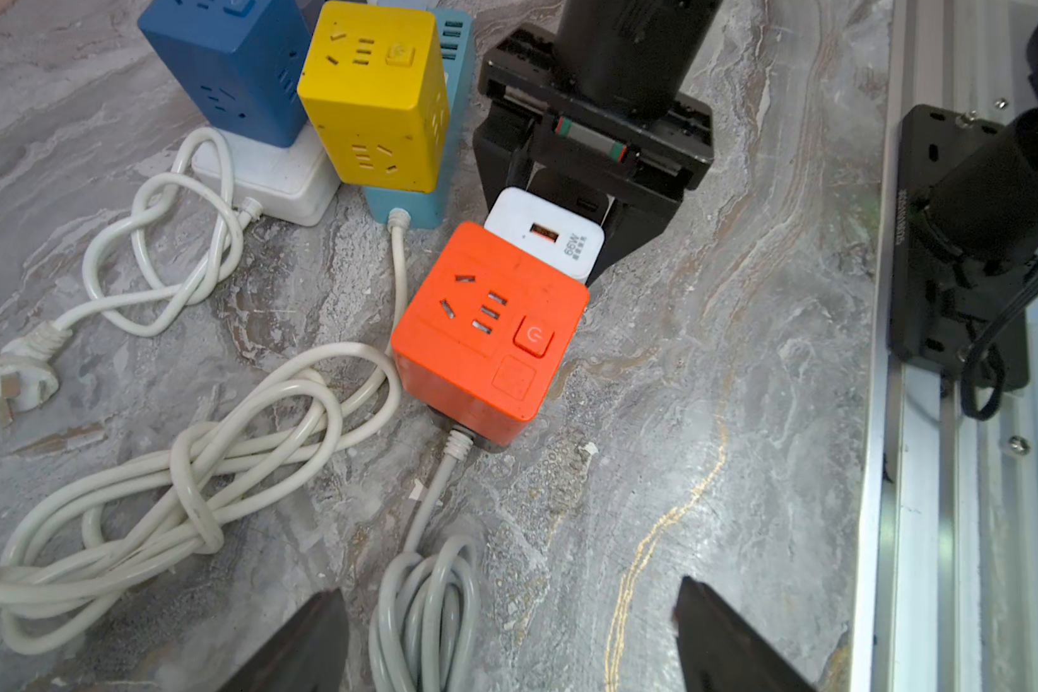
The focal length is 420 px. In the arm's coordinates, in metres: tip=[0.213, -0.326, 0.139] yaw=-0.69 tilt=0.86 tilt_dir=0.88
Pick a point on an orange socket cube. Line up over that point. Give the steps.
Orange socket cube: at (481, 339)
Spot straight below the gripper: (512, 571)
Offset right in the picture ~ -0.012 m
Offset up in the picture ~ 0.080 m
Picture right, in the arm's axes = (cos(yaw), sin(yaw)) = (cos(-0.69), sin(-0.69)) = (0.771, -0.637)
Picture up, in the arm's axes = (-sin(yaw), cos(yaw)) = (0.637, 0.771)
Move = offset right * picture right + offset up * picture up = -0.012 * (0.771, -0.637) + 0.080 * (0.637, 0.771) = (0.042, 0.069) m
Goal = tip + move = (0.213, -0.326) + (0.042, 0.069) = (0.255, -0.257) m
Length of the move = sqrt(0.042**2 + 0.069**2) = 0.081 m
Lined up to begin with (within 0.02 m)? 0.081 >= 0.02, so no
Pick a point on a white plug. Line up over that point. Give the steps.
White plug: at (544, 229)
Spot straight below the gripper: (512, 571)
Offset right in the picture ~ 0.016 m
Offset up in the picture ~ 0.135 m
Picture right, in the arm's axes = (cos(yaw), sin(yaw)) = (cos(-0.69), sin(-0.69)) = (0.771, -0.637)
Picture up, in the arm's axes = (-sin(yaw), cos(yaw)) = (0.637, 0.771)
Move = offset right * picture right + offset up * picture up = 0.016 * (0.771, -0.637) + 0.135 * (0.637, 0.771) = (0.098, 0.094) m
Goal = tip + move = (0.213, -0.326) + (0.098, 0.094) = (0.311, -0.232) m
Length of the move = sqrt(0.098**2 + 0.094**2) = 0.136 m
Lined up to begin with (within 0.02 m)? 0.136 >= 0.02, so no
